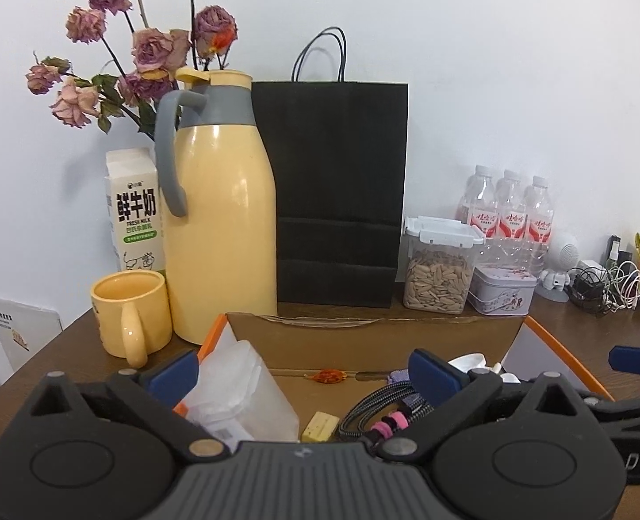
The camera's distance to the point at <365, 425> comes out to 26.3 centimetres.
Between the point at <61, 398> and the point at <496, 241>, the one lying at greater depth is the point at <496, 241>.
distance from the point at <496, 241> to the point at <365, 425> is roughly 41.7 centimetres
